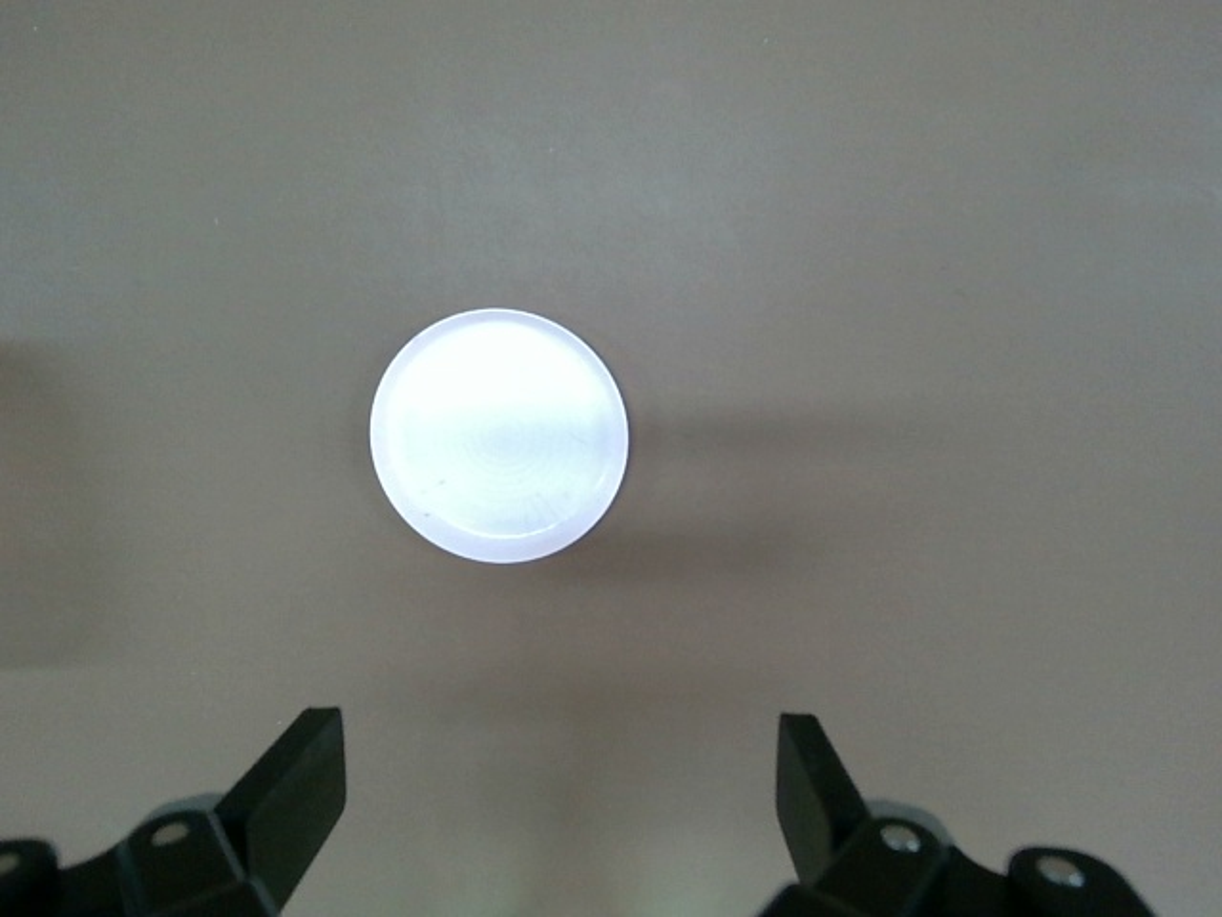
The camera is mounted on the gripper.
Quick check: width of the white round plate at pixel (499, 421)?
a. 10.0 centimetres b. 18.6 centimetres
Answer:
b
